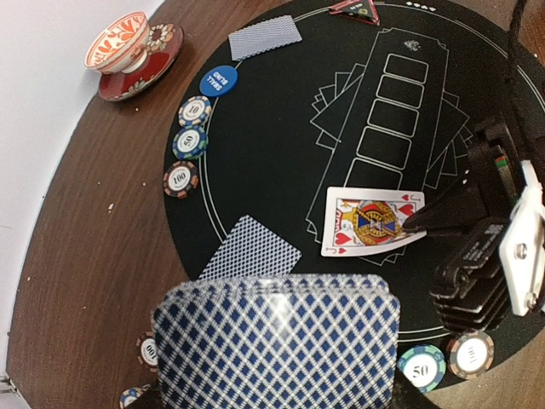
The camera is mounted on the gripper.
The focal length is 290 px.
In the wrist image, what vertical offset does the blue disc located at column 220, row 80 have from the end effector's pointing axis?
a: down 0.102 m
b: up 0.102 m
b: up 0.102 m
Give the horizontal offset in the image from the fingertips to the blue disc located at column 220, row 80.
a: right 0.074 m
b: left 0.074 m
b: left 0.074 m
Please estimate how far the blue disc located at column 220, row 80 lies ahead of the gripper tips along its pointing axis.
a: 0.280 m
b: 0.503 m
a: 0.280 m
